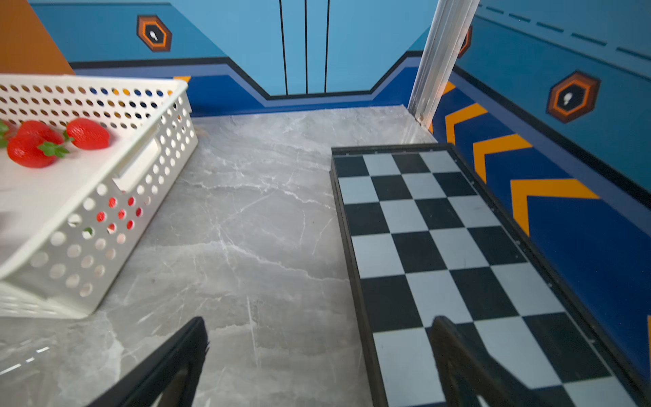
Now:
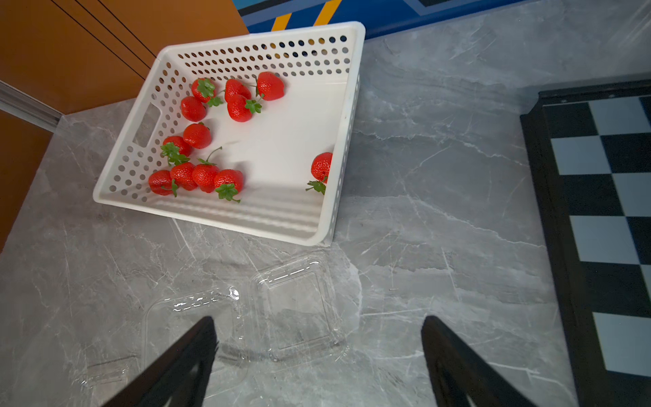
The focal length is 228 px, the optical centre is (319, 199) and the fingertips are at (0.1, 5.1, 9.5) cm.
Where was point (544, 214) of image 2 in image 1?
[345, 248]
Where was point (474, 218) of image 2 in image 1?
[286, 259]
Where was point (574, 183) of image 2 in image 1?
[354, 210]
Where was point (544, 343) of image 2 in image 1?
[350, 402]
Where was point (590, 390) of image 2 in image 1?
out of view
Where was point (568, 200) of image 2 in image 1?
[349, 224]
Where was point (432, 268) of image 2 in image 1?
[231, 325]
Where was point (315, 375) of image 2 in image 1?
out of view
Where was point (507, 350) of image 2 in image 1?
out of view
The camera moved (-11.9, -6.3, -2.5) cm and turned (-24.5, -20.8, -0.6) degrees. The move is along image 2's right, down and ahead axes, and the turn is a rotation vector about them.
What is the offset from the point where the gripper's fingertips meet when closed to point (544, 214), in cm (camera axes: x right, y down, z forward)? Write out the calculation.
In image 1: (345, 248)
Lens distortion: small
Corrected for the turn = (345, 248) rotated by (24.5, 20.8, 0.6) degrees = (438, 149)
Disparity in x = 438 - 544 = -106 px
Pixels from centre = 438 - 319 = 119 px
Depth = (focal length * move right - pixels from centre * move ahead) / disparity = (228 * (-11.9) - 119 * (-2.5)) / (-106) = (-2713.2 - (-297.5)) / (-106) = -2415.7 / (-106) = 22.8 cm
Right of the camera = (x - centre x) * depth / focal length = (544 - 319) * 22.8 / 228 = 22.5 cm
Down from the camera = (y - centre y) * depth / focal length = (214 - 199) * 22.8 / 228 = 1.5 cm
From the fingertips = (right, down, depth) - fingertips = (22.5, 1.5, 22.8) - (0.1, 5.1, 9.5) = (22.4, -3.6, 13.3) cm
Is that point where the fingertips would close? no
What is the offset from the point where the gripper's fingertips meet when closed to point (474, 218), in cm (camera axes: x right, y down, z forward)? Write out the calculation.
In image 1: (286, 259)
Lens distortion: small
Corrected for the turn = (286, 259) rotated by (24.5, 20.8, 0.6) degrees = (371, 159)
Disparity in x = 371 - 474 = -103 px
Pixels from centre = 371 - 319 = 52 px
Depth = (focal length * move right - pixels from centre * move ahead) / disparity = (228 * (-11.9) - 52 * (-2.5)) / (-103) = (-2713.2 - (-130)) / (-103) = -2583.2 / (-103) = 25.1 cm
Right of the camera = (x - centre x) * depth / focal length = (474 - 319) * 25.1 / 228 = 17.1 cm
Down from the camera = (y - centre y) * depth / focal length = (218 - 199) * 25.1 / 228 = 2.1 cm
From the fingertips = (right, down, depth) - fingertips = (17.1, 2.1, 25.1) - (0.1, 5.1, 9.5) = (17.0, -3.0, 15.6) cm
Is that point where the fingertips would close? no
